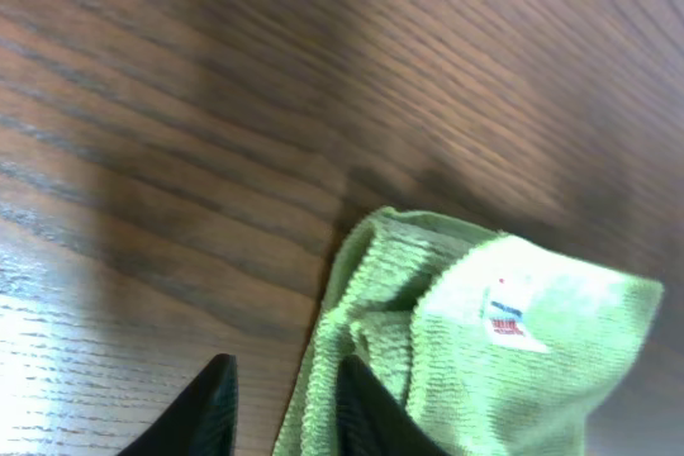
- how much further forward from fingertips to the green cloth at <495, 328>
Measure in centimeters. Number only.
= 4.5
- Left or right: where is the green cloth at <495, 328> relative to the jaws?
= right
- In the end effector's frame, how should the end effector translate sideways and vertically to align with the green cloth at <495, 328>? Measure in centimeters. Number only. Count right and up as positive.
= [7.7, -2.4]
